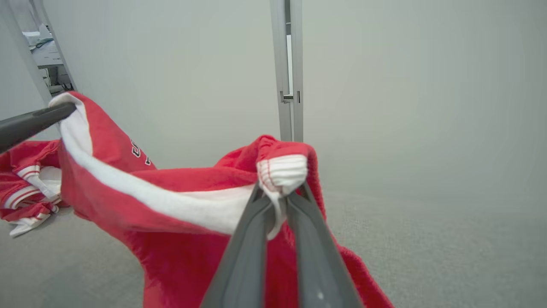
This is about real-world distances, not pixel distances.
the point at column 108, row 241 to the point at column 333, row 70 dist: 61cm
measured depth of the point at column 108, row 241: 32cm
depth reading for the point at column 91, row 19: 76cm
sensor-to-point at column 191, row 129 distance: 83cm
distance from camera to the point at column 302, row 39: 57cm
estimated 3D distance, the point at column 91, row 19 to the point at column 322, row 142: 97cm
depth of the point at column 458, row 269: 24cm
